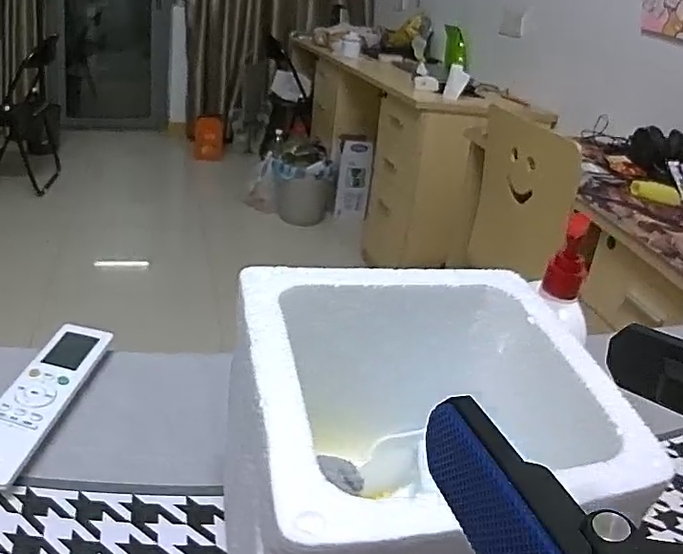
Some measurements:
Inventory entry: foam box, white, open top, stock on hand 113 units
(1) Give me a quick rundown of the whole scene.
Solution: A white foam box sits open in the foreground with a few items in the bottom, next to a white remote and a pump bottle with a red top. The gripper's dark jaws, one with a blue pad, reach in from the right. Behind are cluttered wooden desks, a chair, a full trash bin and curtains beside a glass door on a shiny tiled floor.
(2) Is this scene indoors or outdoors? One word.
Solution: Indoors
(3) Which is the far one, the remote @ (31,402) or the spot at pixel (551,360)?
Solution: remote @ (31,402)
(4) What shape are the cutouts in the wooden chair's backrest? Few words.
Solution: A smiley face
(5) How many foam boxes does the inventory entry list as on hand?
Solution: 113 units
